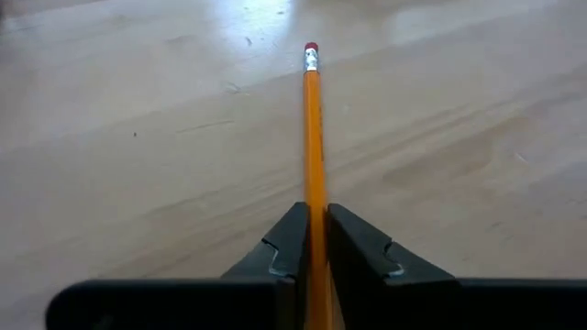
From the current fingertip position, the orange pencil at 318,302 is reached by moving 3 millimetres to the left, 15 millimetres down and 25 millimetres back.
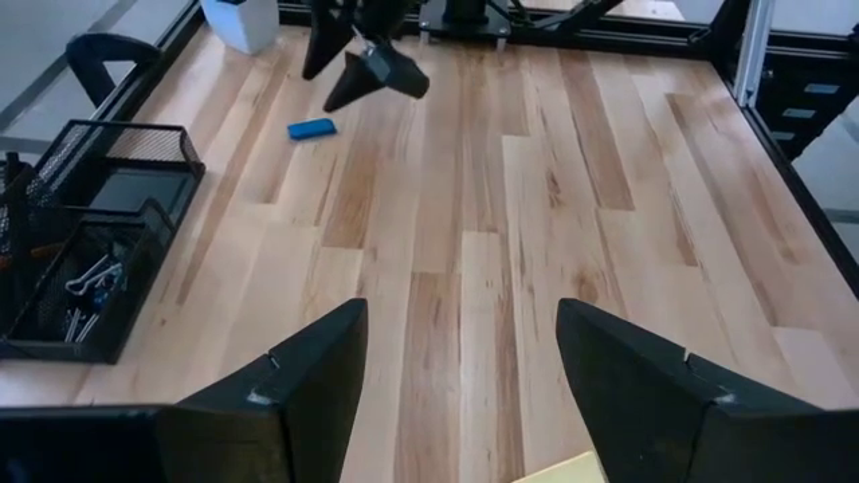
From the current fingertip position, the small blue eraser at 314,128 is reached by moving 141 millimetres to the left, 14 millimetres up and 395 millimetres forward.
